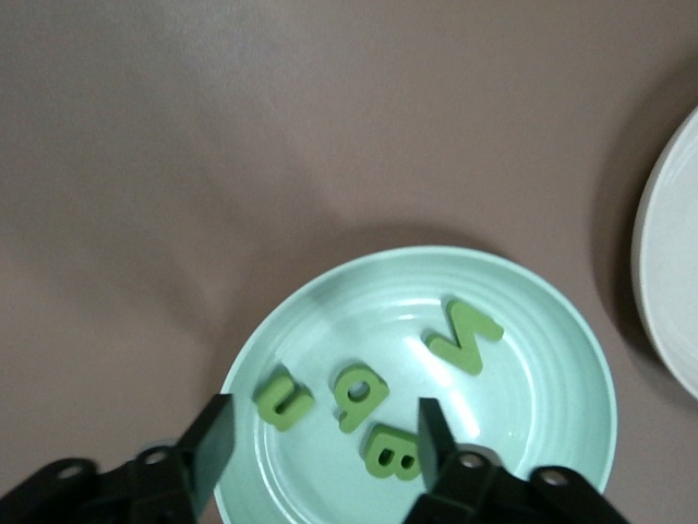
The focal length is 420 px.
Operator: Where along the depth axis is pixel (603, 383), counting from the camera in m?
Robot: 0.206
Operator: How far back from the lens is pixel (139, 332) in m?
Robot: 0.204
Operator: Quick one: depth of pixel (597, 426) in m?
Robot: 0.211
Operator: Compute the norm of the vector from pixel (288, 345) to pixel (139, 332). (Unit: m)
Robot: 0.073
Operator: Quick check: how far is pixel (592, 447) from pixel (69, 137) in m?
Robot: 0.292
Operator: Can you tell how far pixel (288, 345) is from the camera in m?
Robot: 0.201
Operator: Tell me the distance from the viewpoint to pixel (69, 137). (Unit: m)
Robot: 0.187
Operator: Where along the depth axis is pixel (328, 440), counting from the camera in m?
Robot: 0.215
